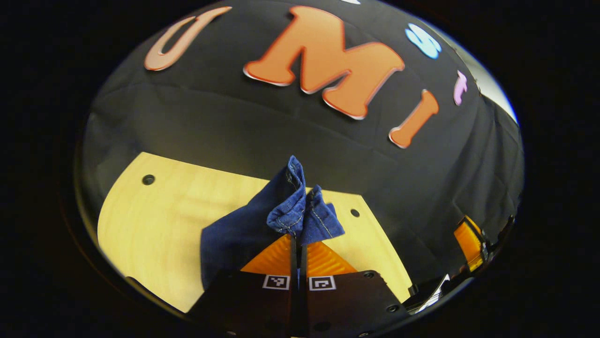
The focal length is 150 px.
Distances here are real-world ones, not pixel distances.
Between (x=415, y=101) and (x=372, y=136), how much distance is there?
0.245 m

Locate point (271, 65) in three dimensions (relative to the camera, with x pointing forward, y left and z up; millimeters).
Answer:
(259, 67, 281)

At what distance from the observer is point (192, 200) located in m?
0.390

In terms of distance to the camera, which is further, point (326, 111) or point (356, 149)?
point (356, 149)

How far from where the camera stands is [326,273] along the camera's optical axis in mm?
74

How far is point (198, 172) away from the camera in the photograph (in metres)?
0.488

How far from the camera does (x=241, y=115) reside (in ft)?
1.167

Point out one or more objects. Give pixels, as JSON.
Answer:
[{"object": "wooden table", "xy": [154, 220]}, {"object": "jeans", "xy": [263, 225]}]

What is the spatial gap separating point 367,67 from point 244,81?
326mm

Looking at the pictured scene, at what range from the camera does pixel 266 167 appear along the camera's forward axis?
530 mm

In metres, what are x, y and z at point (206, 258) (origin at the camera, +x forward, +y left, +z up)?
(0.259, 0.231, -0.242)

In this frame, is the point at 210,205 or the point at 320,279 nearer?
the point at 320,279

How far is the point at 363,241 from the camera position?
21.91 inches

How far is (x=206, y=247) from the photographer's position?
28.4 centimetres

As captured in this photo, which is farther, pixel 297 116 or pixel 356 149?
pixel 356 149

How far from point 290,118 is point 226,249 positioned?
1.423 feet

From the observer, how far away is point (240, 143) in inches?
16.96

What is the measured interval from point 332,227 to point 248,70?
15.28 inches
